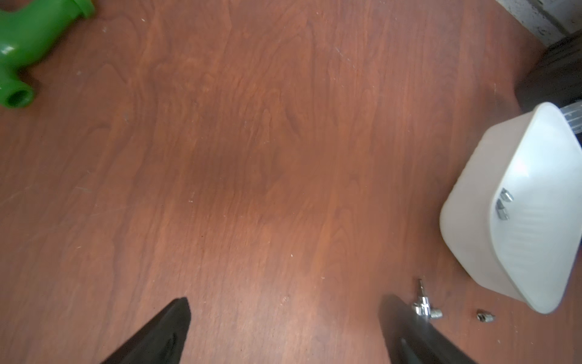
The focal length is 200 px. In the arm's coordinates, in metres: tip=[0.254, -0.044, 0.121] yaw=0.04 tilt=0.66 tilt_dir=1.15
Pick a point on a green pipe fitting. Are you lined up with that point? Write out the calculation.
Green pipe fitting: at (47, 18)
Spot straight below the gripper: (251, 254)
Gap right in the image ≈ -0.151 m
Gap up in the image ≈ 0.168 m
Image right, in the arm's axes = (cos(yaw), sin(yaw)) = (cos(0.04), sin(0.04)) = (0.999, 0.040)
Image up, in the arm's axes = (-sin(yaw), cos(yaw)) = (-0.040, 0.999)
Move = gap right × image right + gap up × image up = -0.151 × (0.999, 0.040) + 0.168 × (-0.040, 0.999) = (-0.158, 0.162) m
New position = tip + move = (0.254, -0.044) + (-0.158, 0.162) = (0.096, 0.118) m
Distance to move = √((-0.158)² + 0.162²) = 0.226 m
Lined up (within 0.02 m)? 0.226 ≥ 0.02, so no
